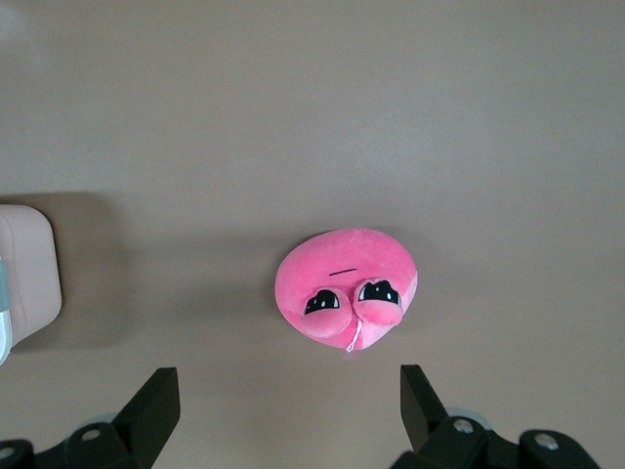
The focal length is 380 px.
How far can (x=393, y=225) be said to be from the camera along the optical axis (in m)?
0.572

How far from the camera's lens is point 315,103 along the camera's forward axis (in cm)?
55.5

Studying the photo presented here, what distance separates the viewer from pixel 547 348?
1.917 feet

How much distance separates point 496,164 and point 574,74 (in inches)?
6.36

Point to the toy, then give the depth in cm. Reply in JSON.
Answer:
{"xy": [346, 285], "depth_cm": 44.5}

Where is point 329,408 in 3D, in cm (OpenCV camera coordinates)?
(2.4, 28.3, 61.8)

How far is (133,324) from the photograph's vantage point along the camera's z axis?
61.6cm

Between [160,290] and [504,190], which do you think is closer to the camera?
[504,190]

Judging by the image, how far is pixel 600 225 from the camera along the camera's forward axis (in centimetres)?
55.6

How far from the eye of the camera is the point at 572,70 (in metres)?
0.530

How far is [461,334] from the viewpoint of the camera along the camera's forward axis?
1.933 feet

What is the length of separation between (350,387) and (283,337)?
0.135 meters

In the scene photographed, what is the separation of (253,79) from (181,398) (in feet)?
1.719

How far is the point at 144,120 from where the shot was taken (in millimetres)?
572

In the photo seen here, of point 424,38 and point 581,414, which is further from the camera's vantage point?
point 581,414

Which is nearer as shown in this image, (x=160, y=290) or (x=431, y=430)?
(x=431, y=430)

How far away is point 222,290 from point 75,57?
41.7cm

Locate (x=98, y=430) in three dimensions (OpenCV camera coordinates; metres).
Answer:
(-0.062, 0.055, 0.107)
